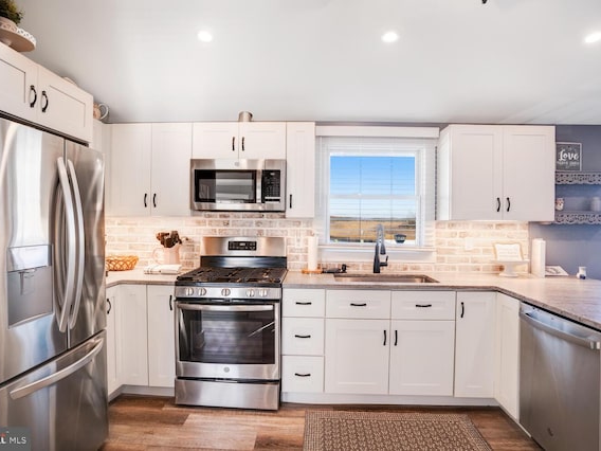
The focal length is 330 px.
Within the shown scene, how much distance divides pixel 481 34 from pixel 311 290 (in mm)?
2049

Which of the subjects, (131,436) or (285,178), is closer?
(131,436)

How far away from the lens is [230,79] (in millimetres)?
2544

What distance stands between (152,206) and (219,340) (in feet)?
4.36

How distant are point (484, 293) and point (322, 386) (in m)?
1.40

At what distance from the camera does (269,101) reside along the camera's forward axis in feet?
9.08

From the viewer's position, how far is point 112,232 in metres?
3.23

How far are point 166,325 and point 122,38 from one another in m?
2.05

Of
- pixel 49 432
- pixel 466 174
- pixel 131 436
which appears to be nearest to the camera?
pixel 49 432

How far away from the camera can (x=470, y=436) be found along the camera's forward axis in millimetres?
2185

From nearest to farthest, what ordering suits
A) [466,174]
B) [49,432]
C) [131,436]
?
[49,432], [131,436], [466,174]

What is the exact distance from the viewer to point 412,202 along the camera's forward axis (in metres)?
3.26

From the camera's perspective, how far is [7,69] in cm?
149

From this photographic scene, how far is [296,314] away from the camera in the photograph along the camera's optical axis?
253cm

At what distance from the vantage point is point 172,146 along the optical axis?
2.94 metres

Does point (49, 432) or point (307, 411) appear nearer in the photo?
point (49, 432)

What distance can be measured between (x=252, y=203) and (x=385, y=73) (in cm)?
146

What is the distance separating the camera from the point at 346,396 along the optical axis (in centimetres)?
258

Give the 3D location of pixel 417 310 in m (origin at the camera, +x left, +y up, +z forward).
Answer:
(-0.88, -0.64, 2.51)

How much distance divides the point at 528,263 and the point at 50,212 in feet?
11.8

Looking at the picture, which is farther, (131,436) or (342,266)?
(342,266)

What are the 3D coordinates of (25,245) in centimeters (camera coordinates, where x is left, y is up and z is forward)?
(120, -9, 144)

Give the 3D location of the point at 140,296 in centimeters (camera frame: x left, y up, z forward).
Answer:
(125, -56, 257)
